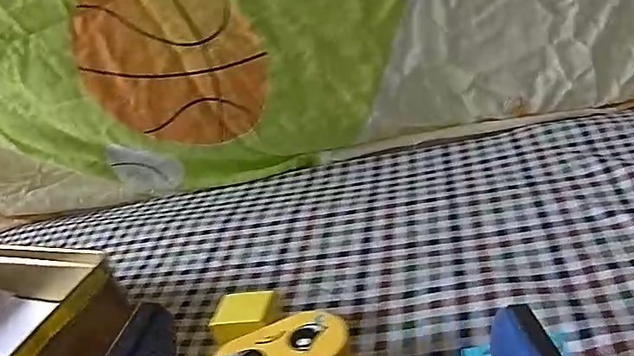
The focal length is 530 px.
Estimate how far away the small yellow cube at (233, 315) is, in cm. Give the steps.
True size ≈ 3.7 cm
Edges: (208, 326), (278, 296)
Size in the image = sqrt((278 - 208)^2 + (326 - 296)^2) = 76 px
Depth = focal length * true size / size in the image = 530 * 3.7 / 76 = 25.8 cm
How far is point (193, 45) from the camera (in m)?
0.384
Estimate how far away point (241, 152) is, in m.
0.431
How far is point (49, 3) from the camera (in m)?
0.367
